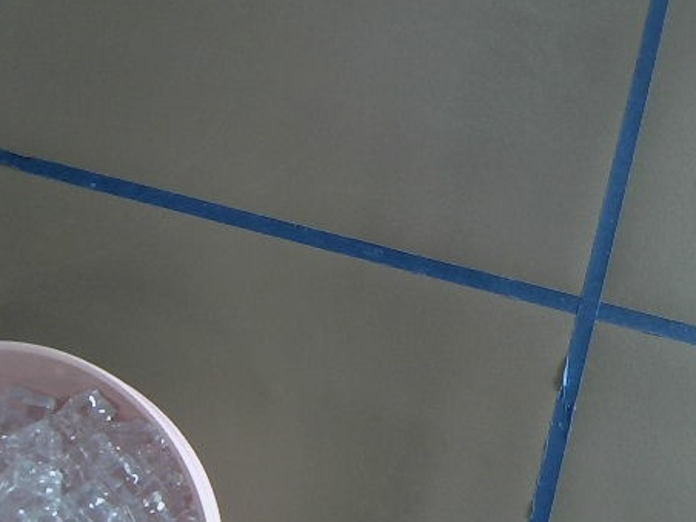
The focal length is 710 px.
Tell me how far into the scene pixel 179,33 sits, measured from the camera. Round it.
Approximately 44 cm
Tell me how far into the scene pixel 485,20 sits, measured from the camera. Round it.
Approximately 42 cm
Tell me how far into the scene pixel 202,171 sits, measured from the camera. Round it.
Approximately 42 cm
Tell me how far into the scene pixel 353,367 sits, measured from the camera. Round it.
Approximately 39 cm
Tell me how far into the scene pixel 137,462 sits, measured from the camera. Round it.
Approximately 35 cm
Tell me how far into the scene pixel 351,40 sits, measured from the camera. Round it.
Approximately 42 cm
